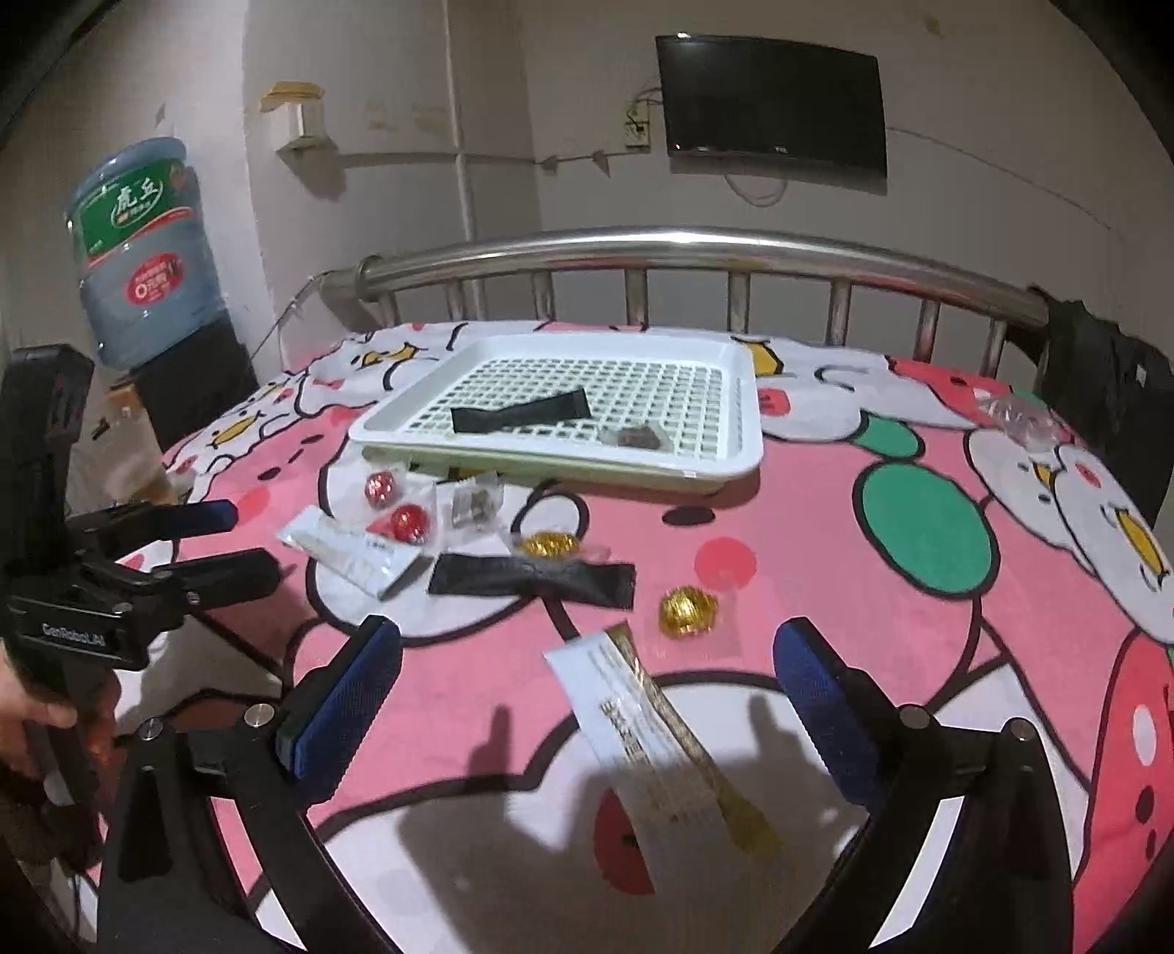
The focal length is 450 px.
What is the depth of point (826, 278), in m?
0.476
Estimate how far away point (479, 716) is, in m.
0.176
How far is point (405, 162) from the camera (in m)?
0.754
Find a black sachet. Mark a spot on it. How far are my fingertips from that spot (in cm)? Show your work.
Where the fingertips would meet: at (586, 615), depth ≈ 12.9 cm
Black sachet: at (531, 575), depth ≈ 22.4 cm
Forward = object depth - fingertip depth = 22.4 - 12.9 = 9.5 cm
Right of the fingertips ≈ -2.7 cm
Down from the fingertips ≈ 0.6 cm
Straight-line distance = √(forward² + right² + down²) = √(9.5² + (-2.7)² + 0.6²) = 9.9 cm
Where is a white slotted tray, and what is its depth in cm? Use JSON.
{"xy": [742, 462], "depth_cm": 25.5}
